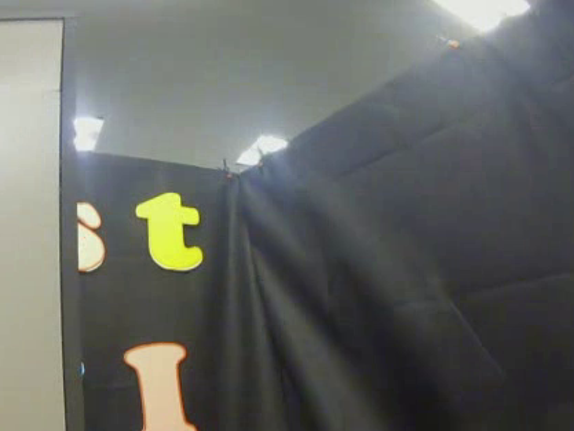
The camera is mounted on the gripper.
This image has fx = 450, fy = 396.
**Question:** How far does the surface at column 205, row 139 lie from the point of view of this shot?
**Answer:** Close to 5.5 feet.

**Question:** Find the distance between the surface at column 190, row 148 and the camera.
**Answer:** Roughly 5.5 feet from the viewpoint.

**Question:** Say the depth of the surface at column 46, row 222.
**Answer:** The surface at column 46, row 222 sits about 1.1 feet away.

